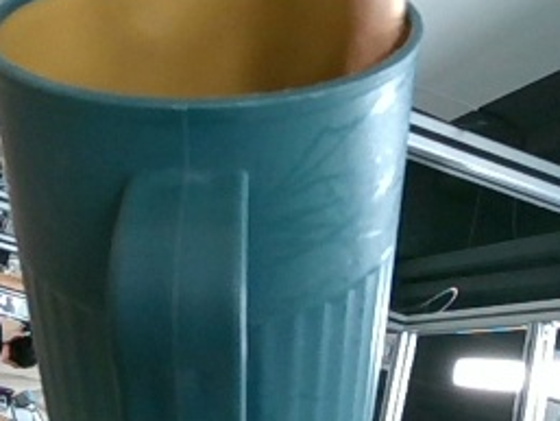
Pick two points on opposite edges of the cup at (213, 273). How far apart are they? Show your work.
True size ≈ 6.3 cm
Opposite edges: (31, 308), (392, 240)
Size in the image = √((392 − 31)² + (308 − 240)²) = 367 px
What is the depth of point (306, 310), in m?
0.131
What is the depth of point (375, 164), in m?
0.127
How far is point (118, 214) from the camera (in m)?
0.123
